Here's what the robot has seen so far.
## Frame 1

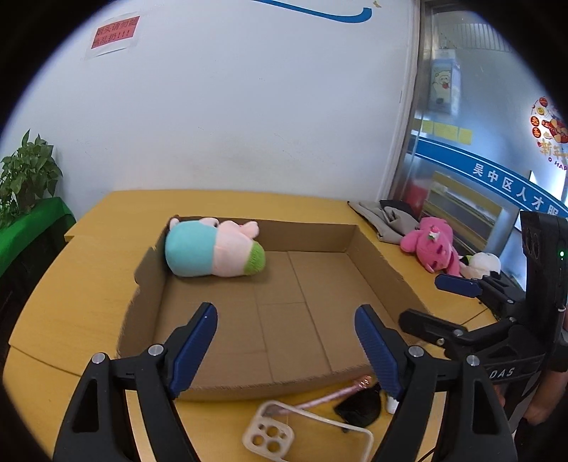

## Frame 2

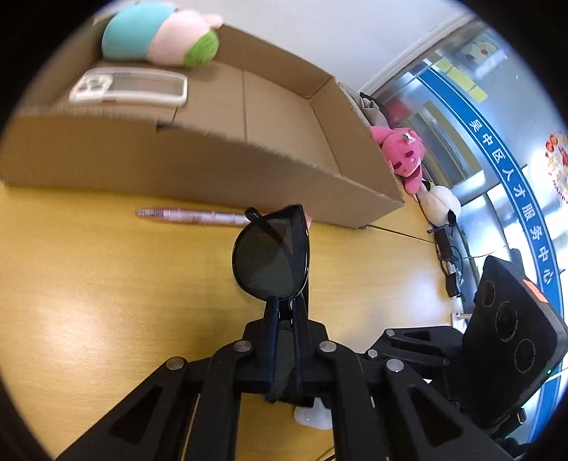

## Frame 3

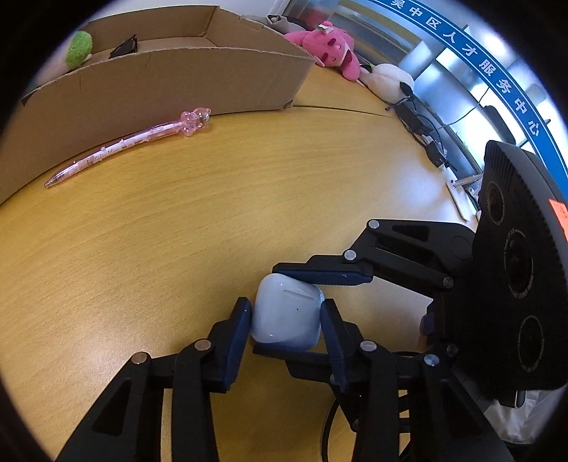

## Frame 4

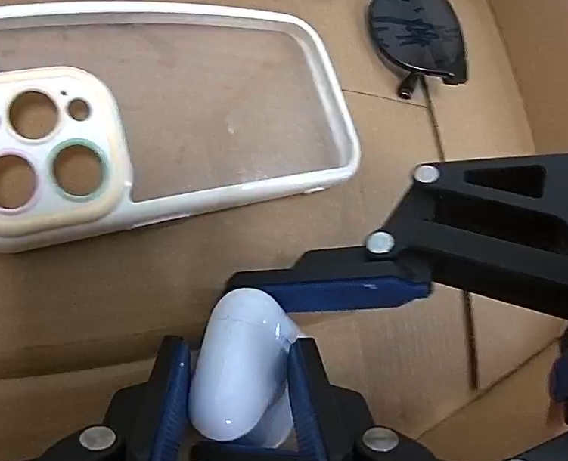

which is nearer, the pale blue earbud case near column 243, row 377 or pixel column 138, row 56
pale blue earbud case near column 243, row 377
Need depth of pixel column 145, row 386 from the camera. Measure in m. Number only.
0.09
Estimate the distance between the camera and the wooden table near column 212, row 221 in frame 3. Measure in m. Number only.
0.14
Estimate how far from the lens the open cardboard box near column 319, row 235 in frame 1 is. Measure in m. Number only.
0.51
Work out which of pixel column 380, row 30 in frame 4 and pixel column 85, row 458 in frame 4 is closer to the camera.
pixel column 85, row 458 in frame 4
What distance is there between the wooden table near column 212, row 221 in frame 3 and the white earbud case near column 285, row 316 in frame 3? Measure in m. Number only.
0.08
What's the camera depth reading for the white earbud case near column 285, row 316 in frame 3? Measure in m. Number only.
0.11
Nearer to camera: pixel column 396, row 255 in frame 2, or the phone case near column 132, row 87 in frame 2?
phone case near column 132, row 87 in frame 2
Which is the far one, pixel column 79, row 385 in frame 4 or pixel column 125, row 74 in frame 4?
pixel column 125, row 74 in frame 4
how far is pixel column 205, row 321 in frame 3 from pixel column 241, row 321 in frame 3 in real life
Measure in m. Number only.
0.03
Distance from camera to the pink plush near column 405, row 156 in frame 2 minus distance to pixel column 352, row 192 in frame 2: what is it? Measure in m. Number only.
0.30
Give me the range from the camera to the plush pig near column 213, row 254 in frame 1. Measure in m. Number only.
0.34
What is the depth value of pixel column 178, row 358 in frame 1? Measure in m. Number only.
0.07
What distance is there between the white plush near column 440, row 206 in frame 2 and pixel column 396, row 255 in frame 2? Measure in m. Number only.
0.35
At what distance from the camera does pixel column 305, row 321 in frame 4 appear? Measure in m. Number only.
0.17
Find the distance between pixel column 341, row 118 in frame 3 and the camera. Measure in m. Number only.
0.29
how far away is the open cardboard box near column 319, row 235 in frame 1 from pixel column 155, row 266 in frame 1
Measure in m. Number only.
0.36
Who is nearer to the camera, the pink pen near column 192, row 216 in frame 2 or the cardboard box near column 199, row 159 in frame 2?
cardboard box
